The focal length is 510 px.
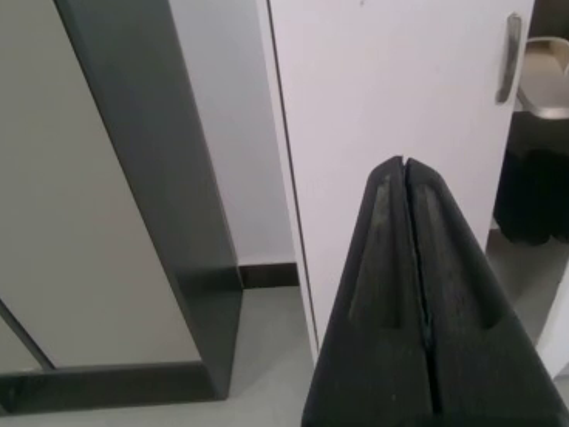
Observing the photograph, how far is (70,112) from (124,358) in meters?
0.425

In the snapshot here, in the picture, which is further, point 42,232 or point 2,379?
point 2,379

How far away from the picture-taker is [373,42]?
0.453 meters

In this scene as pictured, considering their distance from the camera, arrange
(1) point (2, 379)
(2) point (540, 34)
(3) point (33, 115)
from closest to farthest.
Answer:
(3) point (33, 115) → (2) point (540, 34) → (1) point (2, 379)

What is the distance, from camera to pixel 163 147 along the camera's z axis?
0.670 metres

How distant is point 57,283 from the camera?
27.52 inches

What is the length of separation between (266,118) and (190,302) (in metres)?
0.298

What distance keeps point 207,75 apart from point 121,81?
222 mm

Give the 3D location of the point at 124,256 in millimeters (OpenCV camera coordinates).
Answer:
(-192, 51, 659)

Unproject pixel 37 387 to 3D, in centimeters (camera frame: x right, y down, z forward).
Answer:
(-39.5, 28.3, 90.2)

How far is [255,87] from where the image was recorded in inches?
30.27

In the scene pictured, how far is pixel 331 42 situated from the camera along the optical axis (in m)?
0.456

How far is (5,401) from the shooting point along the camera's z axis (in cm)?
90.8

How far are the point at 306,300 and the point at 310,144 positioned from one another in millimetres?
253

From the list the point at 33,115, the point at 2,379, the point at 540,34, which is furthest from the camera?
the point at 2,379

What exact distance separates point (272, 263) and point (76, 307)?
1.259ft

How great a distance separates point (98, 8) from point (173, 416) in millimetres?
652

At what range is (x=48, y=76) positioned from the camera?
19.78 inches

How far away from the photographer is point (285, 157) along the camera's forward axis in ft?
1.790

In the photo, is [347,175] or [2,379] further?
[2,379]

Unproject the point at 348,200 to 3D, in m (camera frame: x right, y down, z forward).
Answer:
(0.075, -0.015, 0.580)

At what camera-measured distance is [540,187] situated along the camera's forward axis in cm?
68.4

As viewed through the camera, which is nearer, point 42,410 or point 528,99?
point 528,99
